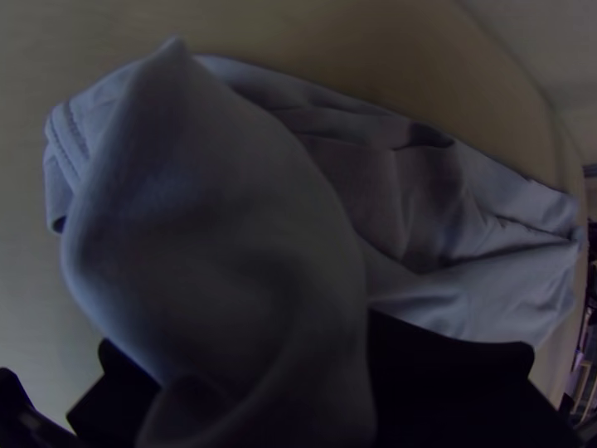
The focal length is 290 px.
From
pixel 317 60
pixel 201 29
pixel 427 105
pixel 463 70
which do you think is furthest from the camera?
pixel 463 70

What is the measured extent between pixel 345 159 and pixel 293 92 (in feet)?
0.101

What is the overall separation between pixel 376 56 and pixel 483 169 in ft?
0.326

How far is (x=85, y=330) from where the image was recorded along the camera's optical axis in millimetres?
76

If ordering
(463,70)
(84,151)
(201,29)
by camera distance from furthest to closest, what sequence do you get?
(463,70), (201,29), (84,151)

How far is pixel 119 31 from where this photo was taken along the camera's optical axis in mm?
84

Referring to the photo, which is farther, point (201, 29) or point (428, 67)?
point (428, 67)

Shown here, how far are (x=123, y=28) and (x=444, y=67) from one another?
0.679 ft

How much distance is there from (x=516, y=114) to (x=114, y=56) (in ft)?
1.144

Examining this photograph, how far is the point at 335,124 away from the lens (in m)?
0.099

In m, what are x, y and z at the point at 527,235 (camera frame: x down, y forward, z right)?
(0.008, 0.175, 0.182)

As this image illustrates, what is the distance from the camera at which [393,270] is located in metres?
0.110

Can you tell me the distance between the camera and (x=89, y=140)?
0.068 meters

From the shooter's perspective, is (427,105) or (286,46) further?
(427,105)

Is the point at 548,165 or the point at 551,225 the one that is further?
the point at 548,165

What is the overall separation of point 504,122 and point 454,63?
0.280ft

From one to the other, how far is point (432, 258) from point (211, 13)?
0.157m

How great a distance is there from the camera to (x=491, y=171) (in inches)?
6.27

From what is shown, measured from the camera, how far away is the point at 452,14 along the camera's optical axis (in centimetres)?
19.3

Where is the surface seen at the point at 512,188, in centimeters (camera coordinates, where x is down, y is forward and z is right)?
(-2.7, 17.0, 15.9)

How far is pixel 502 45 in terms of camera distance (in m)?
0.251

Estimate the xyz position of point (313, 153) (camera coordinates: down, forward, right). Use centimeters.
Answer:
(-2.4, 9.7, 0.5)

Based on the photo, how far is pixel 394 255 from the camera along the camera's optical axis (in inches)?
4.34
